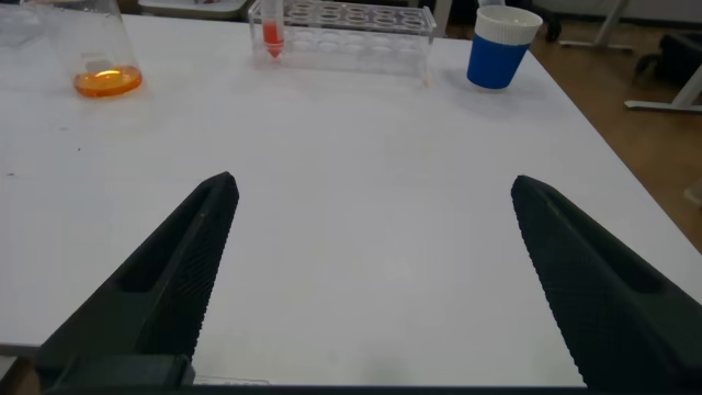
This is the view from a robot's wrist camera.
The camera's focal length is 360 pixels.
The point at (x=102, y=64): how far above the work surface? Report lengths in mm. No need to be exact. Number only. 39
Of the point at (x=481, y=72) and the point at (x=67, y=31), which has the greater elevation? point at (x=67, y=31)
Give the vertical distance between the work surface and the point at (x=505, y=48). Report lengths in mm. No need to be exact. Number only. 66
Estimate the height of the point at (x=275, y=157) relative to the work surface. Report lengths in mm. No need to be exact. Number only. 0
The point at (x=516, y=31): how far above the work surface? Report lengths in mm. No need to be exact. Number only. 86
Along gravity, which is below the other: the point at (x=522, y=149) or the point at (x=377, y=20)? point at (x=522, y=149)
